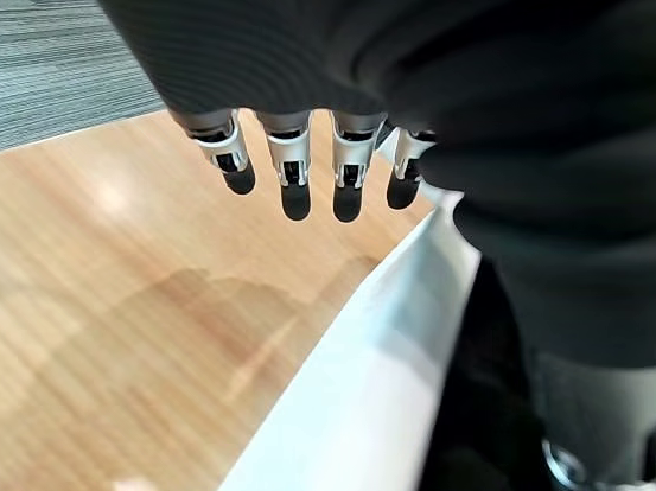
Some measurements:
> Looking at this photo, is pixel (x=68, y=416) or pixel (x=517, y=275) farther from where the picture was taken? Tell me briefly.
Pixel (x=68, y=416), I'd say.
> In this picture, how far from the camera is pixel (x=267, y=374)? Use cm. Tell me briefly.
20.2 cm or so.
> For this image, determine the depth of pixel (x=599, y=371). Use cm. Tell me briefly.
Approximately 6.8 cm.
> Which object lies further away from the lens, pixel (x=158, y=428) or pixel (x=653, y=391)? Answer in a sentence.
Pixel (x=158, y=428) is further away.
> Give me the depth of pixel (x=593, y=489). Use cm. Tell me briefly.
About 8.1 cm.
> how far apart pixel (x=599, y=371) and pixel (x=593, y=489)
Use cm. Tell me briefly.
Somewhere around 3.5 cm.
